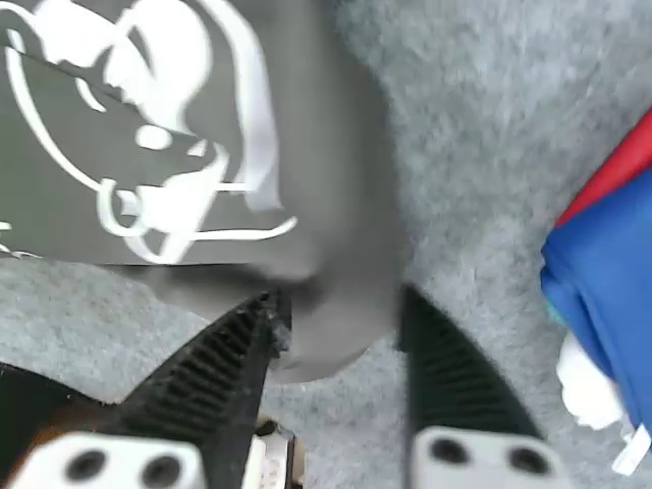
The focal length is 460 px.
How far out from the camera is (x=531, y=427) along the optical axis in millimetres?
82

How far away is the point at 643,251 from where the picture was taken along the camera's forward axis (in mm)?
138

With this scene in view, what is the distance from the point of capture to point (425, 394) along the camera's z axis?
0.300 ft

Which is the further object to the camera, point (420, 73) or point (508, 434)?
point (420, 73)

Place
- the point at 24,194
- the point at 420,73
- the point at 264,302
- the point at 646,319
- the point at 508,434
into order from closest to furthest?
the point at 508,434, the point at 264,302, the point at 646,319, the point at 420,73, the point at 24,194

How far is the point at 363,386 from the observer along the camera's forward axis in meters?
0.258

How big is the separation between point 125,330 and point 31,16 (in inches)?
6.01

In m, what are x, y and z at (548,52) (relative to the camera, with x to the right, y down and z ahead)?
(0.081, -0.066, 0.164)

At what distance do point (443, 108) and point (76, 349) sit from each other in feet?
0.746

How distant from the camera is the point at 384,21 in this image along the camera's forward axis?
0.532ft

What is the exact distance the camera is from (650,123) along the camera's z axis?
0.166 metres

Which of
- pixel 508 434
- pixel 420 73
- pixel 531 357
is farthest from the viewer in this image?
pixel 531 357

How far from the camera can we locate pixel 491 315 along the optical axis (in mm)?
226

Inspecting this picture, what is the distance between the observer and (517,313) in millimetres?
224

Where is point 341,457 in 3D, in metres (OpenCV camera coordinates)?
(0.013, 0.137, 0.291)

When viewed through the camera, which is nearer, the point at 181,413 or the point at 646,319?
the point at 181,413

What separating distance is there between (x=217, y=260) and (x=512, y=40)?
14.3 centimetres

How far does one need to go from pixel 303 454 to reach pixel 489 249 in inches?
6.75

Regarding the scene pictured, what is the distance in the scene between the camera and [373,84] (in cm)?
17.2

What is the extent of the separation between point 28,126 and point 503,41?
0.184 m

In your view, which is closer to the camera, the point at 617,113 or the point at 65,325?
the point at 617,113

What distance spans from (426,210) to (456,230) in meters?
0.017

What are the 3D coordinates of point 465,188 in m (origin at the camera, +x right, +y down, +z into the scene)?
(0.060, -0.021, 0.193)
